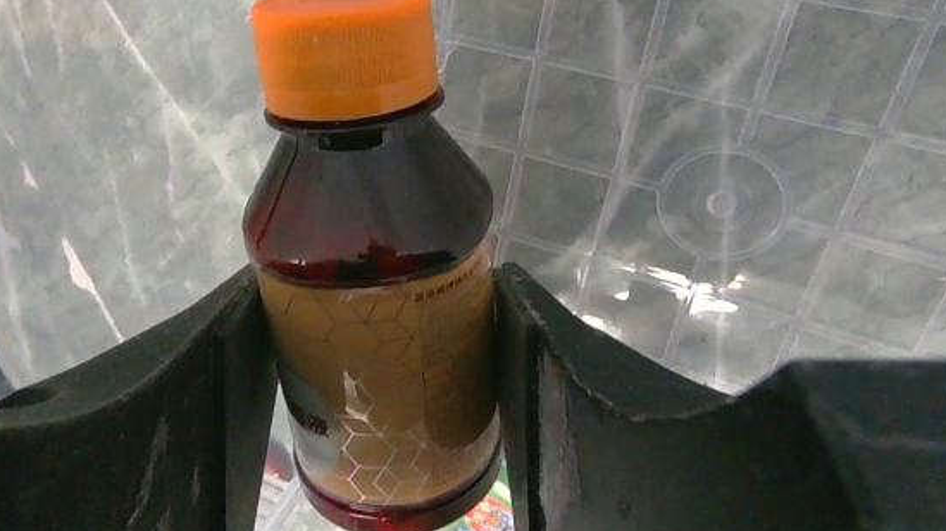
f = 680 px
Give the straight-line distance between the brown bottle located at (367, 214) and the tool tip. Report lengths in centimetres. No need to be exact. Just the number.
5
